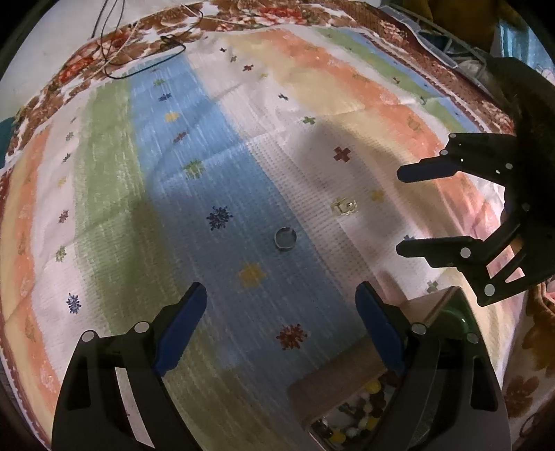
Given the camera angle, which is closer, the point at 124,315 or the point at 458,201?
the point at 124,315

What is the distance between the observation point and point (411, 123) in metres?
0.273

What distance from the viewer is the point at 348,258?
17.9 centimetres

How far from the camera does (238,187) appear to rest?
0.193 metres

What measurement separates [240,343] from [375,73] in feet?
1.732

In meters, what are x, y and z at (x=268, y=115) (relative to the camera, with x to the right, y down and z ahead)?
(-0.015, -0.135, 0.229)

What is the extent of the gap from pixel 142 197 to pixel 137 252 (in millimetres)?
57

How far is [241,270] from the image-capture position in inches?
6.60

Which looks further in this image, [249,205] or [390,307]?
[249,205]

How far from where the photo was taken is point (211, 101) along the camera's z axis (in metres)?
0.237

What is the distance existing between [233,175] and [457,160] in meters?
0.203

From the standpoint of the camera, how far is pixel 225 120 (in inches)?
8.74

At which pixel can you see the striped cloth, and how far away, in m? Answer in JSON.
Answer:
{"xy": [103, 208], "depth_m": 0.170}

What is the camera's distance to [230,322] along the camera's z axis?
0.150 metres

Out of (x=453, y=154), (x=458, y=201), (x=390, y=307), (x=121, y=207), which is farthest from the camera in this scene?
(x=458, y=201)

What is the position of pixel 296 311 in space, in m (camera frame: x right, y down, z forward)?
(0.012, 0.065, 0.159)

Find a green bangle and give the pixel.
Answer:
(454,319)

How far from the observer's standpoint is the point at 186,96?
24.1 cm

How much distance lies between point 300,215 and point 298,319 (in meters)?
0.088

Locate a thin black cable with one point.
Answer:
(146,66)

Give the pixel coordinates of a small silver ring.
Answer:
(284, 238)
